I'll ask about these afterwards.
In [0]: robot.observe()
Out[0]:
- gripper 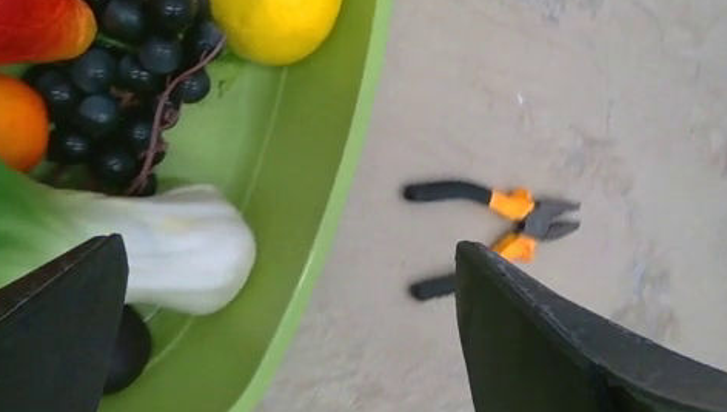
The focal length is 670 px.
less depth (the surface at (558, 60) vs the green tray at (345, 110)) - The green tray at (345, 110)
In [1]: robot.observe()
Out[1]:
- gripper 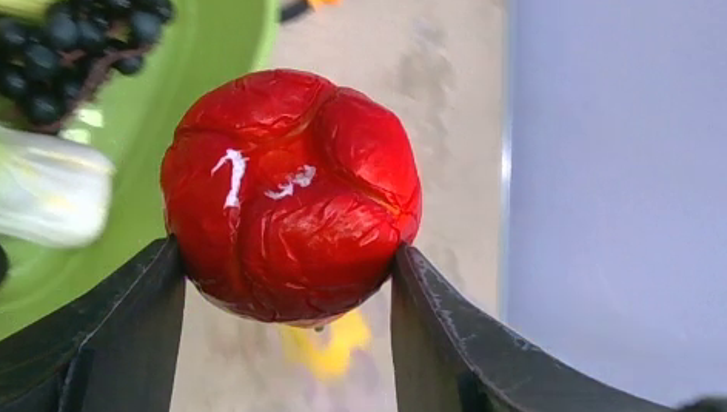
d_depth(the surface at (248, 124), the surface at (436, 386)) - 48 mm
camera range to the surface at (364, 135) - 138 mm
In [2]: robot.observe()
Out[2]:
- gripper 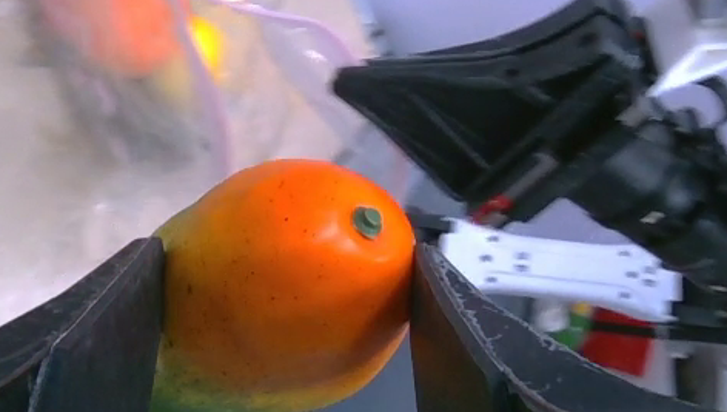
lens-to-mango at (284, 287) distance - 131 mm
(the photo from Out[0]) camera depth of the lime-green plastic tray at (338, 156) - 293 mm
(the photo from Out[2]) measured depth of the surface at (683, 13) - 263 mm
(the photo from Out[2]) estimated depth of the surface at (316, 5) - 699 mm
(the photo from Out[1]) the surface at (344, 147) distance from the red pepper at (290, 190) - 14 mm
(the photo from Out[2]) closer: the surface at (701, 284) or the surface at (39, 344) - The surface at (39, 344)
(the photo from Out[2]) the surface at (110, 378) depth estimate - 102 mm
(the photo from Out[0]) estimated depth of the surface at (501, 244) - 438 mm
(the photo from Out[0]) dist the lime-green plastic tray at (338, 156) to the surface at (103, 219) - 102 mm
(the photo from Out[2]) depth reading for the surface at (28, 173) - 460 mm
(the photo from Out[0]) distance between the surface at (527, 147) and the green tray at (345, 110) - 200 mm
